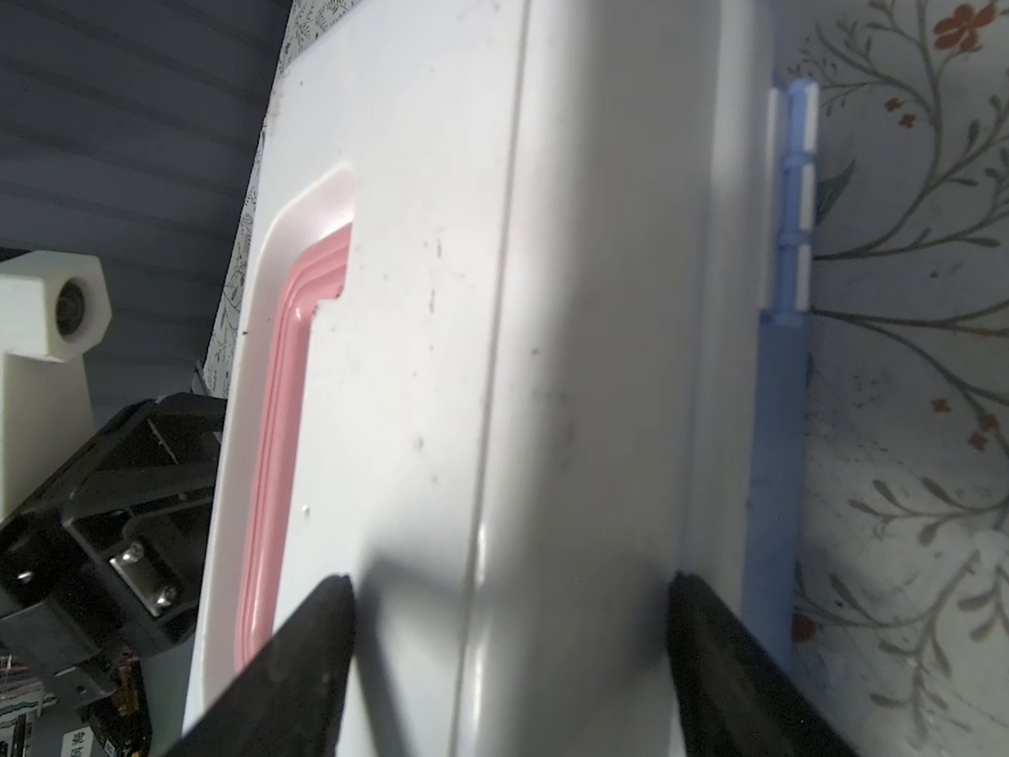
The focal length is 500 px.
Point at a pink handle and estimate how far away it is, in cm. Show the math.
Position in the image: (319, 271)
Opposite edges: (235, 662), (322, 239)
Span in the image = sqrt((322 - 235)^2 + (662 - 239)^2) = 432 px
True span: about 12.0 cm
Distance = focal length * true span / span in the image = 500 * 12.0 / 432 = 13.9 cm
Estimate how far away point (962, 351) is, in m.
0.133
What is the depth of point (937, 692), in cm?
12.8
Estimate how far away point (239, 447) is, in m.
0.156
